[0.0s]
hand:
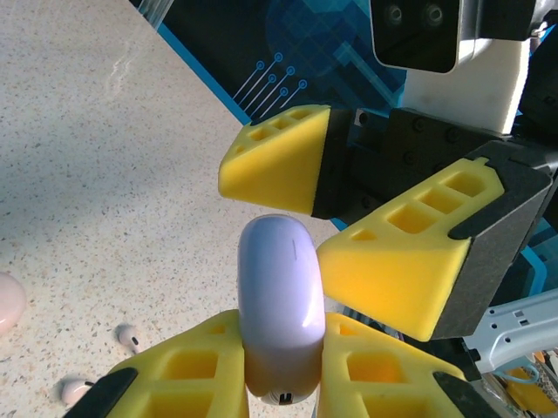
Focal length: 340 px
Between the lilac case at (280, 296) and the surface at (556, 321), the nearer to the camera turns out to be the lilac case at (280, 296).
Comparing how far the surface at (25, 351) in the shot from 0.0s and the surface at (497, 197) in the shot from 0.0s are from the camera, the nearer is the surface at (497, 197) in the shot from 0.0s.
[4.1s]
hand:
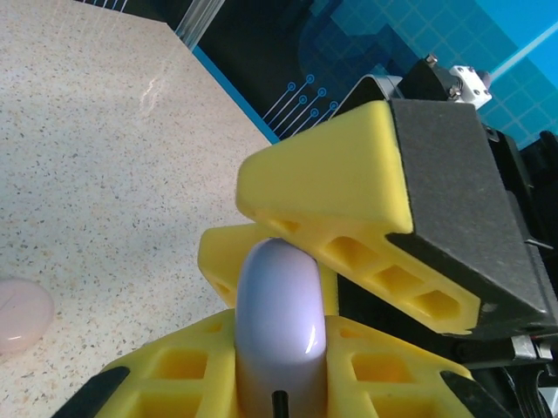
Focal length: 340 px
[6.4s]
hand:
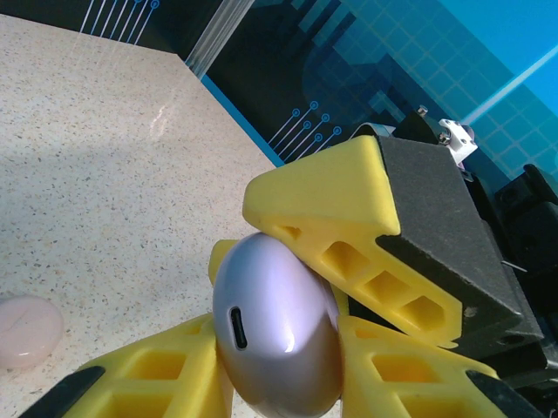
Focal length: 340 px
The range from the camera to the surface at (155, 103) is 21.9 inches.
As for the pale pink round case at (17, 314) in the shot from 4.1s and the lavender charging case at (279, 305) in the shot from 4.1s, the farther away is the pale pink round case.
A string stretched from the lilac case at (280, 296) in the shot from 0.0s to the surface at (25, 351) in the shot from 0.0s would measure 10.5 inches.
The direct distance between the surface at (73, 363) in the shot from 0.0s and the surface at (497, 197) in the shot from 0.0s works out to 11.9 inches.
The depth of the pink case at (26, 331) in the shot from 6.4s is 9.0 inches.
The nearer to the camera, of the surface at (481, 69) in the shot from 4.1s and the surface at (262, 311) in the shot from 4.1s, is the surface at (262, 311) in the shot from 4.1s.
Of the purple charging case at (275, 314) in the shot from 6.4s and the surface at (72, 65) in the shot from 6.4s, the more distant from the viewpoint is the surface at (72, 65) in the shot from 6.4s.
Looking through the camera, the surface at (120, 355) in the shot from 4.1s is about 10.4 inches away.
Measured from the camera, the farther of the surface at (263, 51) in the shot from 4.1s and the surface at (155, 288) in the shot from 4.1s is the surface at (263, 51) in the shot from 4.1s.
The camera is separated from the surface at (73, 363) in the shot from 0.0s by 10.2 inches.
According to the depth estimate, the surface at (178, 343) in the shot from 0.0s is 2.8 inches from the camera.
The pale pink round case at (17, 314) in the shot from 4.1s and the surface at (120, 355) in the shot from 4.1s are 3.1 inches apart.
